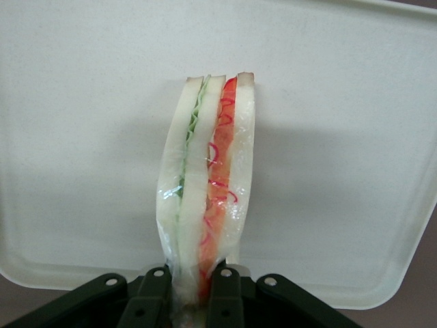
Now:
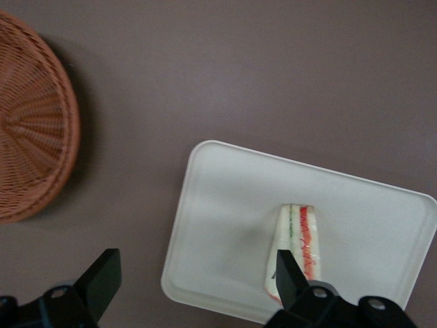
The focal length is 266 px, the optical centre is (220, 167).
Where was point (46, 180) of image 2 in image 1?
out of view
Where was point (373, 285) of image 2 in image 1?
[367, 212]
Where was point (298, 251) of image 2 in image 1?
[198, 156]
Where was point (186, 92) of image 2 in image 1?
out of view
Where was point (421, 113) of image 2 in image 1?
out of view
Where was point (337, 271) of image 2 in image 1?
[307, 197]
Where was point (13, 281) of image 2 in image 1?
out of view
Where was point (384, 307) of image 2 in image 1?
on the gripper
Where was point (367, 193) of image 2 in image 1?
[354, 35]
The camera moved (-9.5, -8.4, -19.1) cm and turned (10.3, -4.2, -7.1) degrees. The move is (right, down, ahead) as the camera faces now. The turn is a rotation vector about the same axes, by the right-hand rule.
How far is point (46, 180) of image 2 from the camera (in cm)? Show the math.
Match in image 1: out of view, so can't triangulate
Estimated depth ~ 38.8 cm
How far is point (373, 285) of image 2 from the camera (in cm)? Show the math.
Match in image 1: (367, 212)
Lens distortion: small
With the camera's turn undone = (367, 212) rotated by (-10.3, 4.2, 7.1) degrees = (392, 288)
Shift in x = 392 - 373 = 19 px
Pixels from centre = 392 - 220 = 172 px
Depth = (focal length * move right - pixels from centre * move ahead) / shift = (266 * (-9.5) - 172 * (-19.1)) / 19 = (-2527 - (-3285.2)) / 19 = 758.2 / 19 = 39.9 cm
